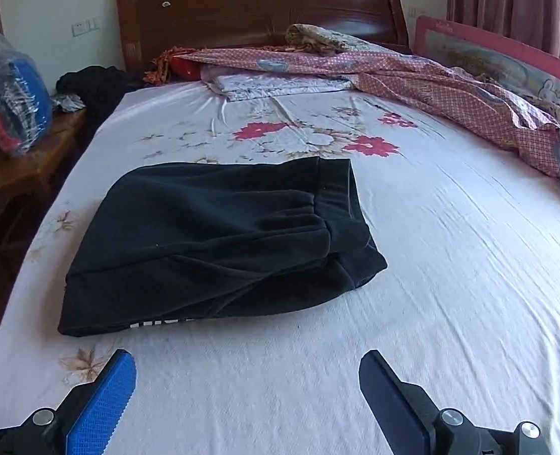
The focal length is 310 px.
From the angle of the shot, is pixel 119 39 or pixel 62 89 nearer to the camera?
pixel 62 89

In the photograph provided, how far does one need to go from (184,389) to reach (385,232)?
0.284 m

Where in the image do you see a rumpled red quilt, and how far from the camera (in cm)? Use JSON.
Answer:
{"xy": [474, 96], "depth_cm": 73.2}

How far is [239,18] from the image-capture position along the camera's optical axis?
5.017ft

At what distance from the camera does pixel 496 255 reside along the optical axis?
338mm

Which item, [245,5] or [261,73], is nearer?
[261,73]

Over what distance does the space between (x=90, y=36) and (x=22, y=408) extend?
197.1 centimetres

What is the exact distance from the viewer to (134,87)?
1167 mm

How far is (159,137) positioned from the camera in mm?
645

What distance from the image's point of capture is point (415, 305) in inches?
10.89

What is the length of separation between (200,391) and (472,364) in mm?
240

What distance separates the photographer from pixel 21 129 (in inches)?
32.15

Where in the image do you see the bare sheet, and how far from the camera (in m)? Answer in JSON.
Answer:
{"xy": [474, 313], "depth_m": 0.266}

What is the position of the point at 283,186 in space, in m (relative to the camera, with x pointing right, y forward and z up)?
(0.005, 0.344, 0.045)

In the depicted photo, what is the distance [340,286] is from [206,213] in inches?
5.41

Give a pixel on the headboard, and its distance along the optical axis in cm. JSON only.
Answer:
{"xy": [259, 5], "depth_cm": 151.2}

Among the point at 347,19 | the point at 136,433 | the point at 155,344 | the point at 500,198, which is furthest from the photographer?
the point at 347,19

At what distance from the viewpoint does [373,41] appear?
1.789 m

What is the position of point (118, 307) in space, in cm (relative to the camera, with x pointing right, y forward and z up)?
(-13.1, 22.2, -6.2)

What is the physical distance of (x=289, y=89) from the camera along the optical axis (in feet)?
3.082
